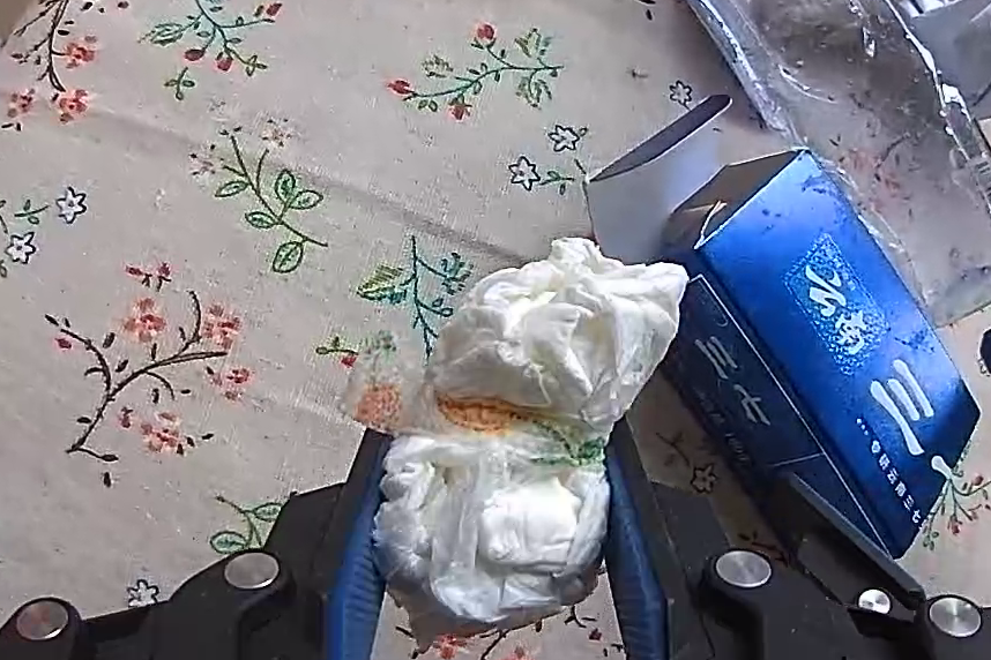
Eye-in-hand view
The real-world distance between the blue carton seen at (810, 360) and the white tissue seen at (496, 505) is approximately 4 inches.
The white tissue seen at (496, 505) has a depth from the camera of 4 inches.
